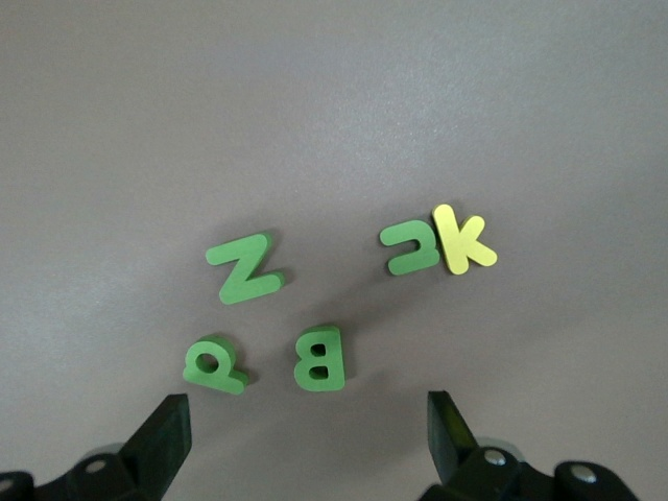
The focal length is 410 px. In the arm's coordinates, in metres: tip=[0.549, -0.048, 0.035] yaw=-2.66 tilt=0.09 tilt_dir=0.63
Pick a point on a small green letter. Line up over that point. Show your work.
Small green letter: pixel (318, 370)
Going straight down, the gripper lands at: (319, 364)
Offset right in the picture ≈ -0.001 m
Offset up in the picture ≈ -0.005 m
Picture right, in the arm's axes = (cos(yaw), sin(yaw)) = (cos(-2.66), sin(-2.66)) = (-0.886, -0.463)
Picture up, in the arm's axes = (-sin(yaw), cos(yaw)) = (0.463, -0.886)
Move = offset right · picture right + offset up · picture up = -0.001 · (-0.886, -0.463) + (-0.005) · (0.463, -0.886) = (-0.001, 0.005) m
Target = tip + move = (0.549, -0.048) + (-0.001, 0.005) = (0.548, -0.043) m
Length of the move = √((-0.001)² + 0.005²) = 0.005 m
Already lined up (within 0.02 m)? 0.005 < 0.02, so yes
